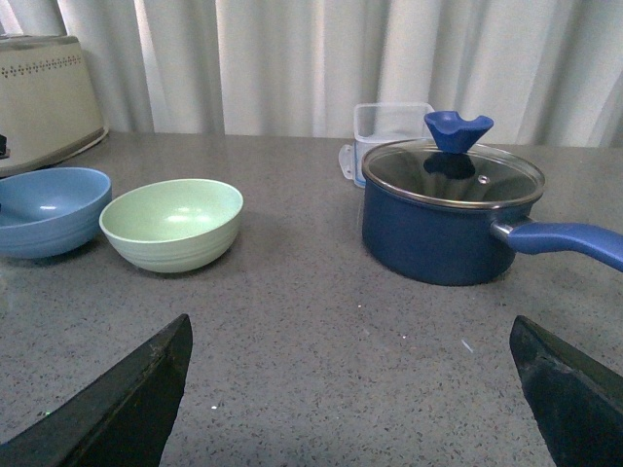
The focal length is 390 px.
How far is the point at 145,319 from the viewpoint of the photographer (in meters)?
0.329

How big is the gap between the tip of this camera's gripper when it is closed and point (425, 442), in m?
0.181

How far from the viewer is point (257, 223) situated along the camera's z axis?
476 millimetres

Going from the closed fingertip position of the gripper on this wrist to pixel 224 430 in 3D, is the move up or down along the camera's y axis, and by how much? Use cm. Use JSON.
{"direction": "down", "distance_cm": 9.9}

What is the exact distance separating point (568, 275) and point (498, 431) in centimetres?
21.6

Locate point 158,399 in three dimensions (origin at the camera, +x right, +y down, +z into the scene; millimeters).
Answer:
(-32, 34, 81)

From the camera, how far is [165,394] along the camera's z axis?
8.5 cm

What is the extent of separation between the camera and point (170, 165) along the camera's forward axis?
648 millimetres

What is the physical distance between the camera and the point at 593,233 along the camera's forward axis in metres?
0.263

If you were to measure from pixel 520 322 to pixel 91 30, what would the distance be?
34.55 inches

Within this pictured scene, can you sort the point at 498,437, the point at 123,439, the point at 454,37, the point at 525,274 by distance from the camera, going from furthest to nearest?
the point at 454,37
the point at 525,274
the point at 498,437
the point at 123,439

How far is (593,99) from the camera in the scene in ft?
2.273

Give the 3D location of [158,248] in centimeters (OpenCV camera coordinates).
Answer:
(-13.3, 0.9, 33.4)

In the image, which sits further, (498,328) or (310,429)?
(498,328)

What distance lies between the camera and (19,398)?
0.262 meters

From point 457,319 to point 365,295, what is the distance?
0.081 meters

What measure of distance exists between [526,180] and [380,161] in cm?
13.7

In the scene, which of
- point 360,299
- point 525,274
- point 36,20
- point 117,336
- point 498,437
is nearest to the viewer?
point 498,437

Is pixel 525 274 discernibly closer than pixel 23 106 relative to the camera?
Yes

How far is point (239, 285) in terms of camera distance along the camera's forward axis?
0.369 m

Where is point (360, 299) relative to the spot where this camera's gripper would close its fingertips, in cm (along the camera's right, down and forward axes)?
(3.6, 3.3, 25.2)

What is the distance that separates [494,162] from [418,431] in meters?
0.273

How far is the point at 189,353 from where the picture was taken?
99 mm

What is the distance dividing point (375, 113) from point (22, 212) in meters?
0.579

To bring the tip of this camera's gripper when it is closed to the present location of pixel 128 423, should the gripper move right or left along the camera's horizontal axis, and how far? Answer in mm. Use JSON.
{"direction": "left", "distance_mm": 42}

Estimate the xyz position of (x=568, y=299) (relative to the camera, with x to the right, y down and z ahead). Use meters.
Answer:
(0.236, 0.056, 0.354)
